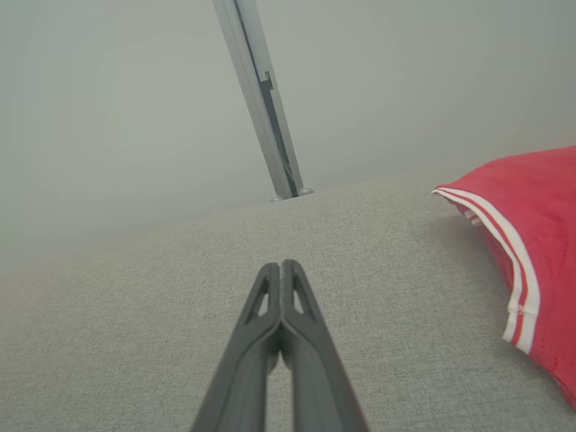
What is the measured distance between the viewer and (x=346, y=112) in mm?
724

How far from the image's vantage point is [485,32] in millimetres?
642

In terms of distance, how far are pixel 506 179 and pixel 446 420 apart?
0.644 ft

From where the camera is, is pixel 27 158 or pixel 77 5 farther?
pixel 27 158

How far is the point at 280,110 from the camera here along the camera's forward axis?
0.730 meters

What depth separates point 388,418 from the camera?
189mm

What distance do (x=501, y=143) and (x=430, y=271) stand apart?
0.602 m

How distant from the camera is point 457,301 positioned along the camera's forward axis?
0.812ft

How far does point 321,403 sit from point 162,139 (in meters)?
0.793

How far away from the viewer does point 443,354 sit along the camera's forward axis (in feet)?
0.704

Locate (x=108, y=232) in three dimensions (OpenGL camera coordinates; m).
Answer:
(-0.490, -0.044, -0.880)

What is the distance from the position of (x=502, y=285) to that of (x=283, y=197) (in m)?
0.603

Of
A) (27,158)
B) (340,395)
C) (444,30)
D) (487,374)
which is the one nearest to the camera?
(340,395)

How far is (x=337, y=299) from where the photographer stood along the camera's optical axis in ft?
0.910

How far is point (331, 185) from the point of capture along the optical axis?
801mm

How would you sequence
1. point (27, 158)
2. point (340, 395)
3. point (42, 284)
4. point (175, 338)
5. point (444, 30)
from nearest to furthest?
point (340, 395) < point (175, 338) < point (42, 284) < point (444, 30) < point (27, 158)

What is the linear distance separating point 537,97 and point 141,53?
31.76 inches

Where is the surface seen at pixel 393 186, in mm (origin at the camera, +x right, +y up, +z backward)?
(133, 37, -431)

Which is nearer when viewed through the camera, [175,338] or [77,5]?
[175,338]

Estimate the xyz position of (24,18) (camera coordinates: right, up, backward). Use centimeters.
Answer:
(-52.9, 39.8, -65.5)

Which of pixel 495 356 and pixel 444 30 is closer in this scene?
pixel 495 356

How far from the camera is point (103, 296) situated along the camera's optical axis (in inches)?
14.86

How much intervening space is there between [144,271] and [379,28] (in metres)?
0.600
